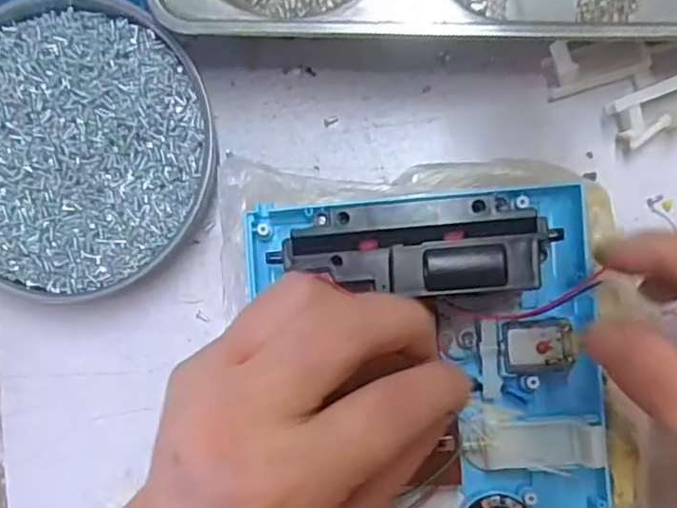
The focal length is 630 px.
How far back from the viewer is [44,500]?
0.29 metres

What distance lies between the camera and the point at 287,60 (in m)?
0.30

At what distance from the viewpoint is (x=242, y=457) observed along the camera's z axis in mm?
169

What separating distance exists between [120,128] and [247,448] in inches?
7.23

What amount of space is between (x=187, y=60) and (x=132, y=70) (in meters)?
0.03

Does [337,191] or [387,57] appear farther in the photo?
[387,57]

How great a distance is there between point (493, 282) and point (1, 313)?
238 millimetres

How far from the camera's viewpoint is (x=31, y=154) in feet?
0.97

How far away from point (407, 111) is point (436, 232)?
0.08 m

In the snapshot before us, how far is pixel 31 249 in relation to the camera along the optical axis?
28.9 cm

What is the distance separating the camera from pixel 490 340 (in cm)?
24.2

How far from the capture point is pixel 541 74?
0.960 ft

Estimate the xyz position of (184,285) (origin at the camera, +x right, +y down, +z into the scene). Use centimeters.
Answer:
(-7.4, 1.6, 29.9)

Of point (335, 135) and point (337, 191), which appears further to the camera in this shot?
point (335, 135)

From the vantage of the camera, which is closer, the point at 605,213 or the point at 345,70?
the point at 605,213

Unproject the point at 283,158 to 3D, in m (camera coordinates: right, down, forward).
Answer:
(-0.026, -0.044, 0.301)

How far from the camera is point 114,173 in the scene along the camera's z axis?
0.29 m

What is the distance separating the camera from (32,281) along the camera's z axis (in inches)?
11.26

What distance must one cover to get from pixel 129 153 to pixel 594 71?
0.690 feet

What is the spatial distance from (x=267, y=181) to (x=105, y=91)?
3.71 inches

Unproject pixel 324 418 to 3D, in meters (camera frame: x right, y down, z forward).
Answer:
(-0.004, 0.046, 0.172)
